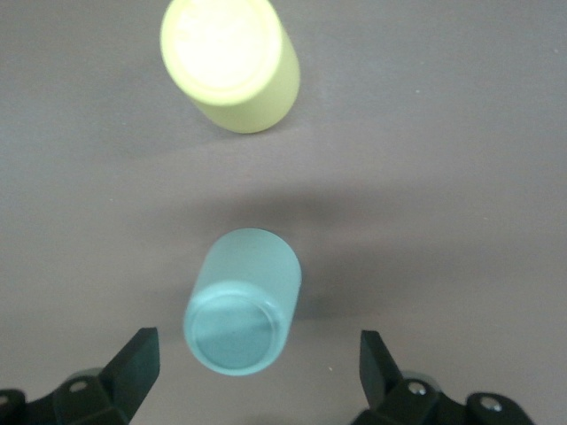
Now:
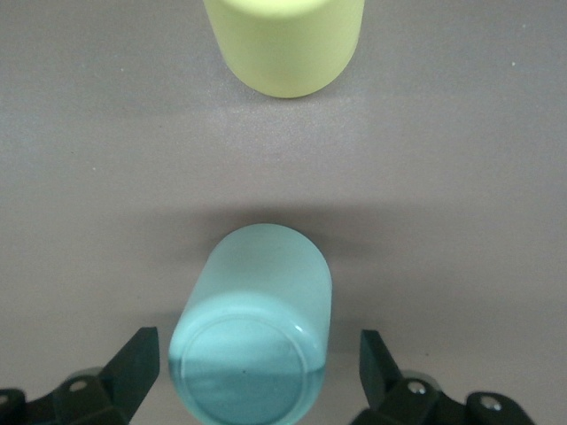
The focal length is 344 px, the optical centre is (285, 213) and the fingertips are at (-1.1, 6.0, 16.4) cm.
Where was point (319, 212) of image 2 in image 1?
[288, 208]
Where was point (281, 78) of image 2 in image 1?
[242, 125]
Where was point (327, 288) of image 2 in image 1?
[295, 274]
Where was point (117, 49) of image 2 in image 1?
[118, 109]
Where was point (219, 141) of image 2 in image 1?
[203, 170]
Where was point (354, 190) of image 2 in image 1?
[311, 195]
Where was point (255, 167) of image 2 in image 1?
[233, 187]
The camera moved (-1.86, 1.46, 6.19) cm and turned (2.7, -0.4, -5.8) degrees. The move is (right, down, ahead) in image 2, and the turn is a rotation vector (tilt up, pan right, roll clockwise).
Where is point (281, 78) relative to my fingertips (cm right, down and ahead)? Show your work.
Match in image 1: (242, 125)
Lens distortion: small
With the camera's turn undone = (242, 125) rotated by (-2.7, 0.4, 5.8) degrees = (253, 138)
Disparity in y = 138 - 78 = 60 px
Pixels from centre = 138 - 213 = -75 px
Depth = (focal length * move down - pixels from centre * move ahead) / disparity = (344 * 1.46 - (-75) * 6.19) / 60 = (502.24 - (-464.25)) / 60 = 966.49 / 60 = 16.1 cm
Right of the camera = (x - centre x) * depth / focal length = (281 - 285) * 16.1 / 344 = -0.2 cm
Down from the camera = (y - centre y) * depth / focal length = (78 - 213) * 16.1 / 344 = -6.3 cm
From the fingertips = (right, down, depth) - fingertips = (-0.2, -6.3, 16.1) - (-1.1, 6.0, 16.4) = (0.9, -12.3, -0.3) cm
Between the fingers? no
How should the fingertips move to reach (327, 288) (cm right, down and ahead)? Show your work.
Match in image 1: (295, 274)
Lens distortion: small
With the camera's turn undone = (295, 274) rotated by (-2.7, 0.4, 5.8) degrees = (290, 292)
Disparity in x = 290 - 327 = -37 px
Pixels from centre = 290 - 285 = 5 px
Depth = (focal length * move right - pixels from centre * move ahead) / disparity = (344 * (-1.86) - 5 * 6.19) / (-37) = (-639.84 - 30.95) / (-37) = -670.79 / (-37) = 18.1 cm
Right of the camera = (x - centre x) * depth / focal length = (327 - 285) * 18.1 / 344 = 2.2 cm
Down from the camera = (y - centre y) * depth / focal length = (288 - 213) * 18.1 / 344 = 3.9 cm
From the fingertips = (right, down, depth) - fingertips = (2.2, 3.9, 18.1) - (-1.1, 6.0, 16.4) = (3.3, -2.1, 1.7) cm
Between the fingers? no
